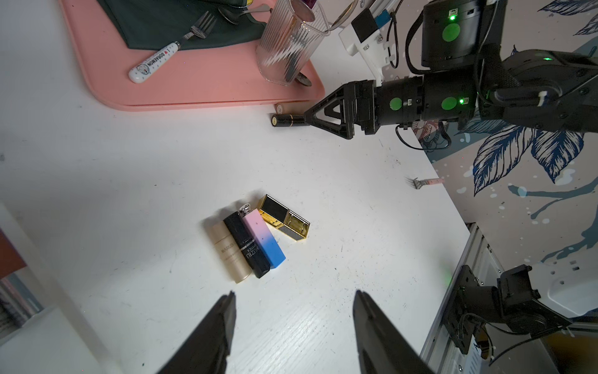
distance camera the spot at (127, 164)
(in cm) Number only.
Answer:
22.2
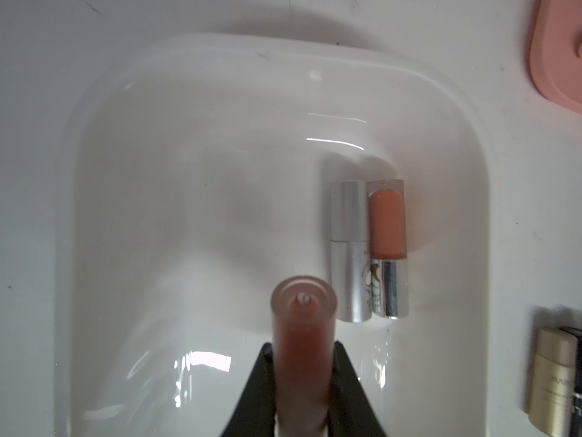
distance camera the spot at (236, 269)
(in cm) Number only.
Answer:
15.0
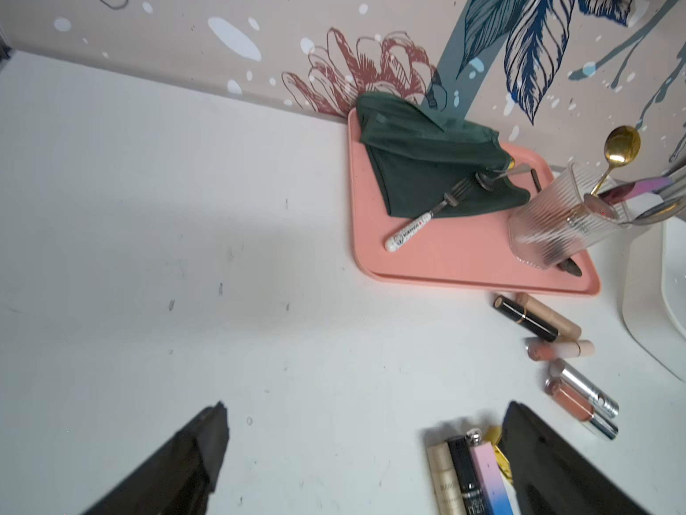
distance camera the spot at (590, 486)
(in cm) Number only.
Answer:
6.0
